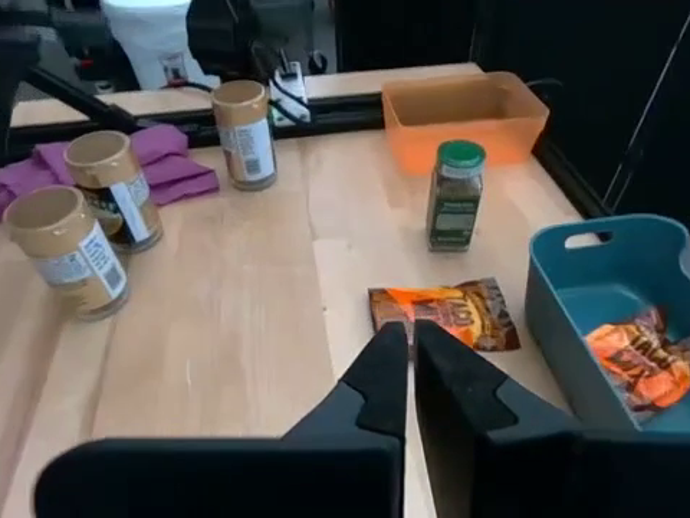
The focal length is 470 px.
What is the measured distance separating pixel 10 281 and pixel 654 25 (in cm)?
151.4

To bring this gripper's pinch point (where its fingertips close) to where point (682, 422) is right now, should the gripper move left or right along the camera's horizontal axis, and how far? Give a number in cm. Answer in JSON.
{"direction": "right", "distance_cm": 23.9}

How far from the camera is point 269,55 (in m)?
0.577

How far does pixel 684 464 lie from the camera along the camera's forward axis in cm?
3.4

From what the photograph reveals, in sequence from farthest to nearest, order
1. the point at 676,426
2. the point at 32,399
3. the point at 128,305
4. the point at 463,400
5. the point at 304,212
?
the point at 304,212, the point at 128,305, the point at 32,399, the point at 676,426, the point at 463,400

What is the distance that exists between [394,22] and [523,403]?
146.3 cm

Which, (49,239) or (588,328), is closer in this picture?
(49,239)

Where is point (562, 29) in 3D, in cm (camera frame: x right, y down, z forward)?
(57.6, -60.6, 120.0)

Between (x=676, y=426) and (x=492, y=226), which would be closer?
(x=676, y=426)

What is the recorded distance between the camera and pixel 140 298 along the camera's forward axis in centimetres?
44.5

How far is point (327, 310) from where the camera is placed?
1.406 feet

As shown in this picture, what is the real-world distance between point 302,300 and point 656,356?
0.992ft

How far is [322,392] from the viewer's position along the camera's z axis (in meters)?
0.369

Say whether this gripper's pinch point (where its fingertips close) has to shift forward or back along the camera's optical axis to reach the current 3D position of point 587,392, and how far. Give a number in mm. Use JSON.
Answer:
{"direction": "forward", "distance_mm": 206}

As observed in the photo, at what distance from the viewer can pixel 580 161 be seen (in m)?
1.498

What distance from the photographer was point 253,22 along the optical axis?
0.543 meters

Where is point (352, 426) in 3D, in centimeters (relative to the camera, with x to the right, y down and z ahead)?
(0.1, 2.2, 6.0)

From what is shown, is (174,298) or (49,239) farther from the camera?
(174,298)

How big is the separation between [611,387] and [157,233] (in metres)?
0.435

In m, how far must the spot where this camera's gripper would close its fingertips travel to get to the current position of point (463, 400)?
0.041

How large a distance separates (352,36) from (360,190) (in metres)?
1.058

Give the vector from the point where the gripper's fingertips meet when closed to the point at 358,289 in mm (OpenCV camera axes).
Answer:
(-1, 11, 336)

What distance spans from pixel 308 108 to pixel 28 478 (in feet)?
1.693

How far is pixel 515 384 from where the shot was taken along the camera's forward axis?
0.073m

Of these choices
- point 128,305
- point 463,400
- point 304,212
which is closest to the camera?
point 463,400

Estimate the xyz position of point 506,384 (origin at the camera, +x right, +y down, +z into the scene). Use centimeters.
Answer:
(2.6, 2.0, 7.2)

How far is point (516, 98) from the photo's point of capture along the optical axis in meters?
0.609
